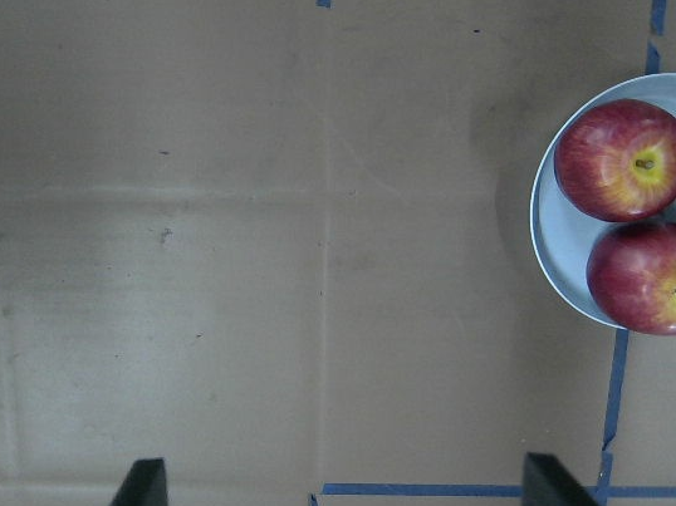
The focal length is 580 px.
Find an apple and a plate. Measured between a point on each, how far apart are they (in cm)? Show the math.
Apple: at (626, 153), depth ≈ 35.5 cm
Plate: at (564, 234), depth ≈ 42.7 cm
Difference in the image plane ≈ 4.7 cm
Depth difference = 42.7 − 35.5 = 7.2 cm
Distance = √(difference in the image plane² + depth difference²) = √(4.7² + 7.2²) = 8.6 cm
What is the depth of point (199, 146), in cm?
42.2
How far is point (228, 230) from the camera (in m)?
0.43
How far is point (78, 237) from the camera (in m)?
0.43
